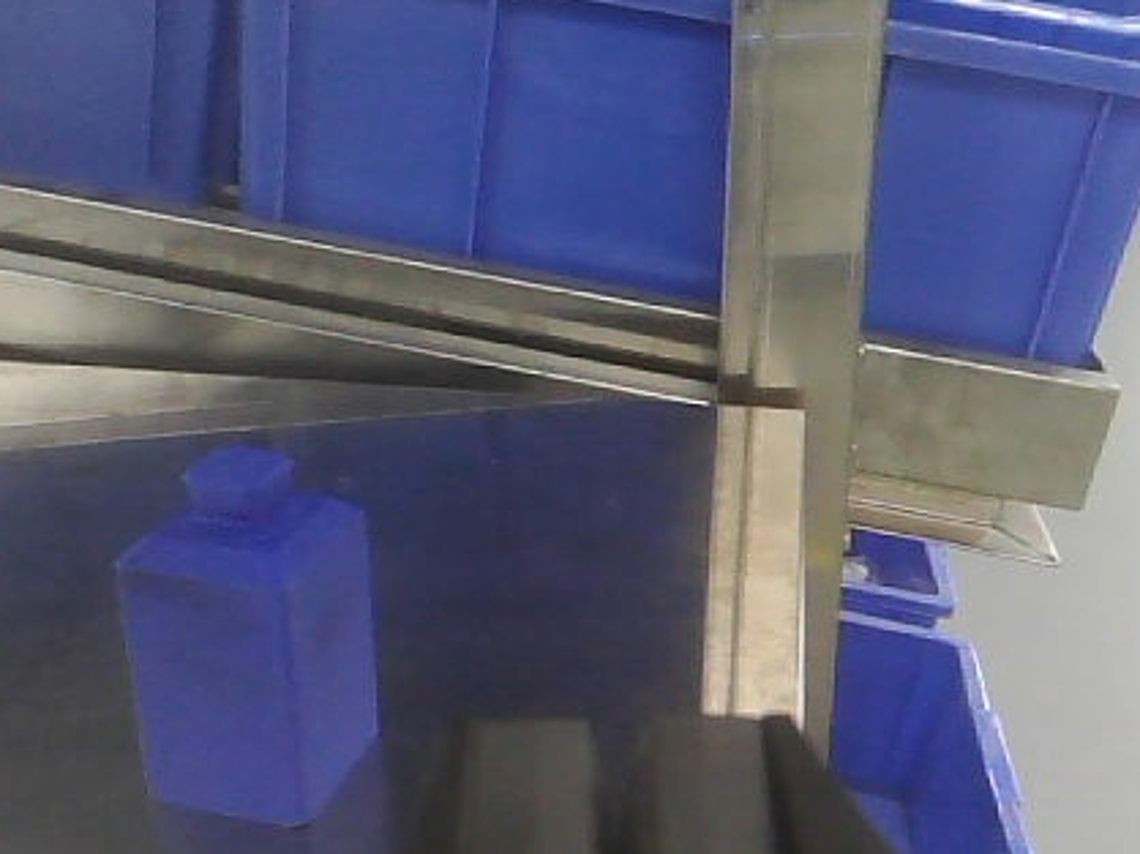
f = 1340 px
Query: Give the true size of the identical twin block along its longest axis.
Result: Approximately 9.5 centimetres.
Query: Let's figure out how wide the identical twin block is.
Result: Approximately 6.0 centimetres.
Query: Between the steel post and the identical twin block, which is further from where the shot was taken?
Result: The steel post.
